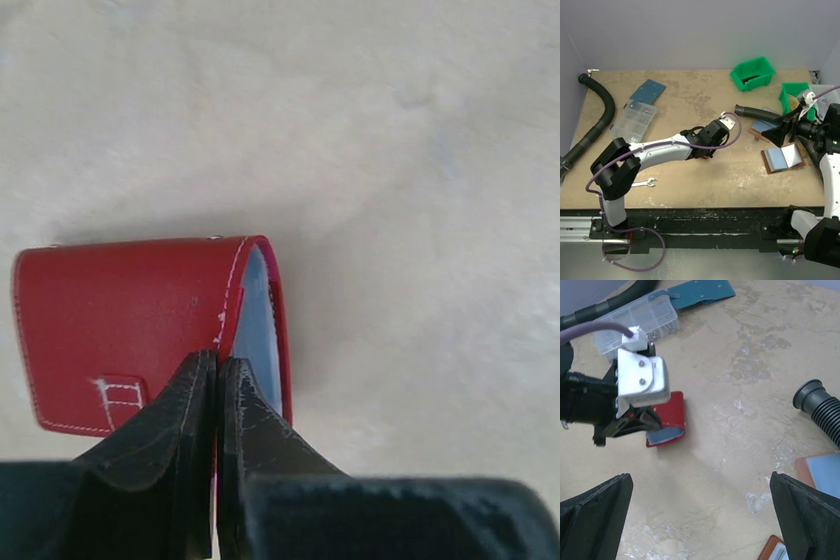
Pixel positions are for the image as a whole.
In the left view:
Say which is nearer to the lens: the point at (359, 304) or the folded red card holder at (120, 316). Format: JSON
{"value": "folded red card holder at (120, 316)"}
Need the farther of the point at (102, 502) and the point at (480, 356) from the camera. Format: JSON
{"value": "point at (480, 356)"}
What is the direct line distance between the folded red card holder at (120, 316) and the point at (176, 405) in cm? Format: JSON
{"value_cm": 7.0}
Camera-to-point at (223, 326) range in cm? Format: JSON
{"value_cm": 14.7}
Of the point at (176, 405) and the point at (371, 35), is the latter farther from the camera? Format: JSON
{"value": true}
